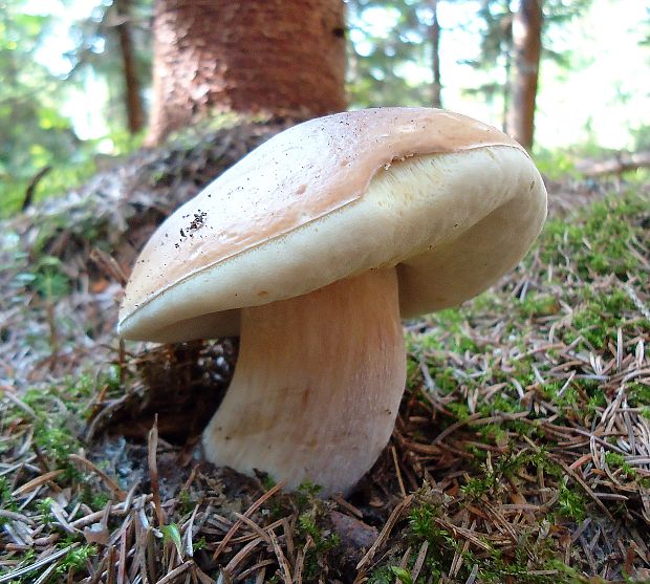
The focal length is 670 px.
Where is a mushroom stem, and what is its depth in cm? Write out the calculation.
Location: (315, 386)
Endpoints: (252, 472), (394, 271)
Apparent size = √((394 − 252)² + (472 − 271)²) = 246 px
Actual size ≈ 7.3 cm
Distance from the camera = focal length × actual size ÷ apparent size = 670 × 7.3 ÷ 246 = 19.9 cm
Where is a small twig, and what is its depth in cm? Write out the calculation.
Location: (155, 471)
Endpoints: (155, 415), (158, 525)
Apparent size = √((158 − 155)² + (525 − 415)²) = 110 px
Actual size ≈ 3.0 cm
Distance from the camera = focal length × actual size ÷ apparent size = 670 × 3.0 ÷ 110 = 18.3 cm
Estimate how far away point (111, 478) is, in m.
0.20
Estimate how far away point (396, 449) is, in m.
0.22
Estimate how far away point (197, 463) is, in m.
0.21
